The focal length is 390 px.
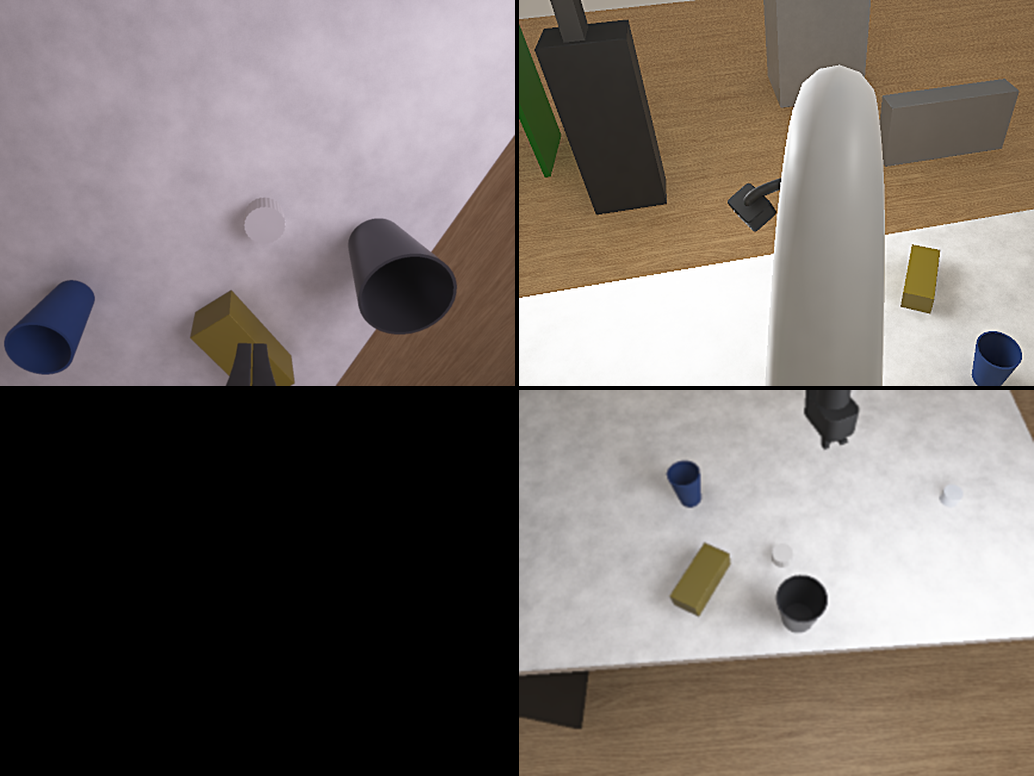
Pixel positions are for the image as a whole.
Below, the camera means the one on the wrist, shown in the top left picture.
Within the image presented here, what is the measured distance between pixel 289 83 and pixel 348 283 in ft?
0.82

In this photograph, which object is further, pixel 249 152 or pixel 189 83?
pixel 249 152

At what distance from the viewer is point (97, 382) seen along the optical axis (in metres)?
0.53

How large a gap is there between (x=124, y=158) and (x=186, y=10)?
0.16m

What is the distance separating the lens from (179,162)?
0.41m

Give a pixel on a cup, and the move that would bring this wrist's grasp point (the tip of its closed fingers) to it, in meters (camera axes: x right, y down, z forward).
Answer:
[398,283], offset (0.159, 0.036, 0.272)

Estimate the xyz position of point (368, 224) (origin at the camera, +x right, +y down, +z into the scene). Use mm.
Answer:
(123, 35, 428)

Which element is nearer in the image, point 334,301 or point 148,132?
point 148,132

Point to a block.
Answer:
[234,328]

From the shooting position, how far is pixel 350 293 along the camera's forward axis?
18.85 inches

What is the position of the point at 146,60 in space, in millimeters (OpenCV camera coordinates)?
(-106, -128, 370)

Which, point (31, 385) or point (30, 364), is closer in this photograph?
point (30, 364)

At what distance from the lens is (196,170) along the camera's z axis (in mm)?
414

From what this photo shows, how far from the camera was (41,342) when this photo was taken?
431 millimetres

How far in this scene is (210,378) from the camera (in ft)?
1.74

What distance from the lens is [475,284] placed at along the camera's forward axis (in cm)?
148.9

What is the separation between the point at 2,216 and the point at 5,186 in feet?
0.12

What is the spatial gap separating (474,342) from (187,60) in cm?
173.8

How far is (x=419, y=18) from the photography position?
14.18 inches
